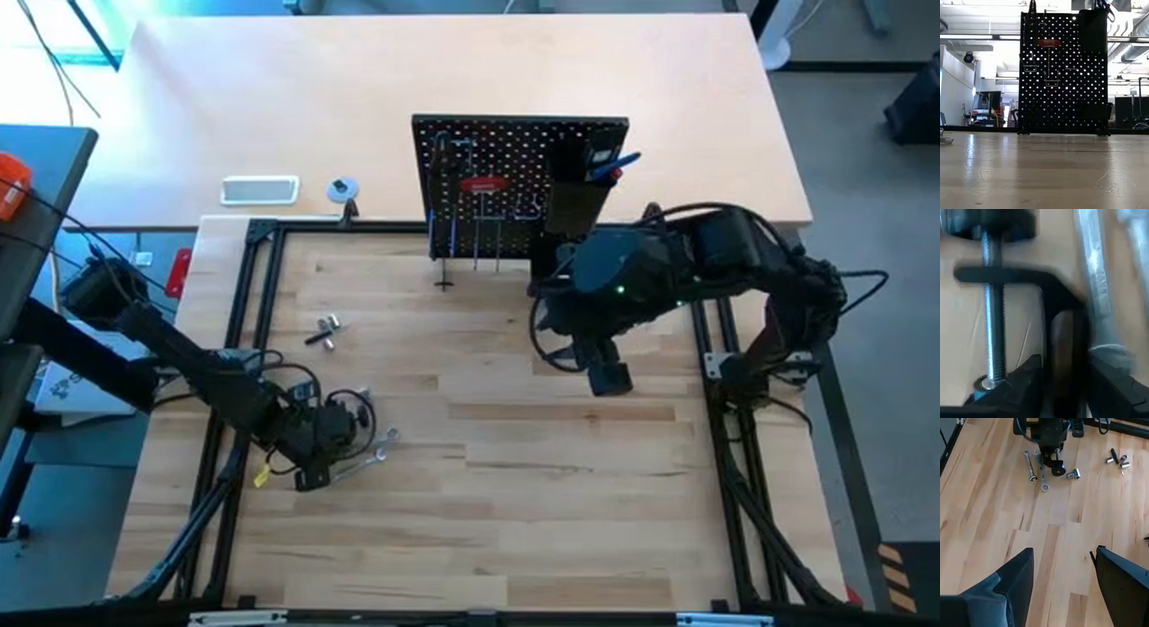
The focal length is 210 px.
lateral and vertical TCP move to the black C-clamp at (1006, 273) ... Left: 2.6 cm, up: 4.7 cm.
